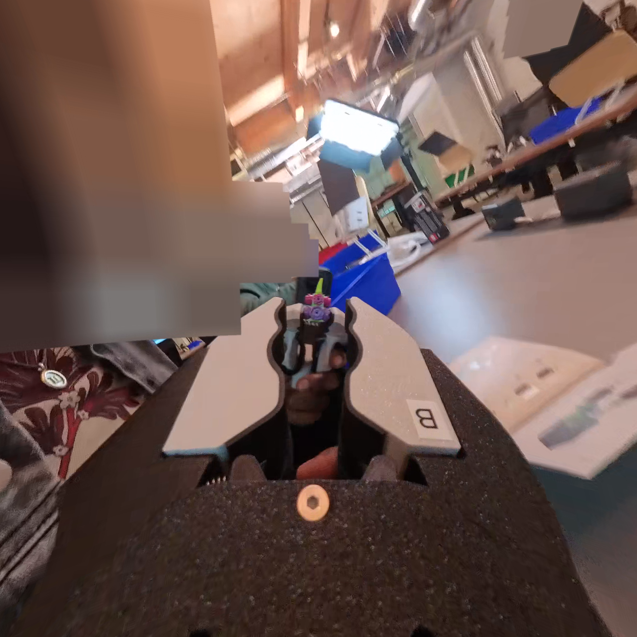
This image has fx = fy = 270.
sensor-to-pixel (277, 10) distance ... 305.2 cm
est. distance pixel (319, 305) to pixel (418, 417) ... 12.2 cm
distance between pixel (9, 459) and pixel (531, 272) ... 52.1 cm
